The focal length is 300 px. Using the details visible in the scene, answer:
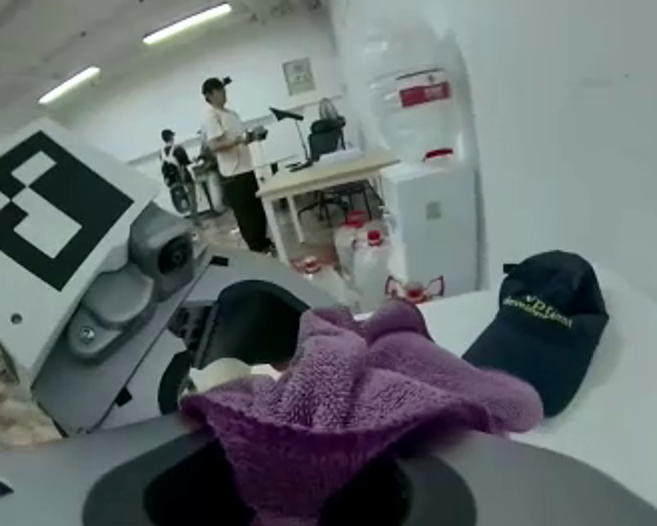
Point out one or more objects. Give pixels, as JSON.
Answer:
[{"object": "fuzzy purple cloth", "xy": [352, 401]}]

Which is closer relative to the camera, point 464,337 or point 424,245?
point 464,337

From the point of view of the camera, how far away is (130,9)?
2492 millimetres

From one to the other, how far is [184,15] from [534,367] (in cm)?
472.8

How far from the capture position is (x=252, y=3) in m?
3.01

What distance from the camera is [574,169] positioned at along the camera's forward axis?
0.50 metres

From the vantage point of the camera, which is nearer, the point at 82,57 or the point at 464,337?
the point at 464,337

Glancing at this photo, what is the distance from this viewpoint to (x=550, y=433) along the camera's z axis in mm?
246

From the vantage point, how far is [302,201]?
12.059 feet

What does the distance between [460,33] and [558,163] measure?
0.53 m

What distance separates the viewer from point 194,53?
362.3 centimetres

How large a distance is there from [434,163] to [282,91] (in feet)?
12.64

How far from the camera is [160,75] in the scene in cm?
370.6

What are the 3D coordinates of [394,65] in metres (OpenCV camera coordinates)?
(0.217, -0.616, 0.836)

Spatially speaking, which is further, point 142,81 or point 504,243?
point 142,81

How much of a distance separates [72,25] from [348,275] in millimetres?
4296

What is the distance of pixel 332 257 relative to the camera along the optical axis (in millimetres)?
2487

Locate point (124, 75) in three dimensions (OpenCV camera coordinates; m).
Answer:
(-3.155, -2.924, 3.615)
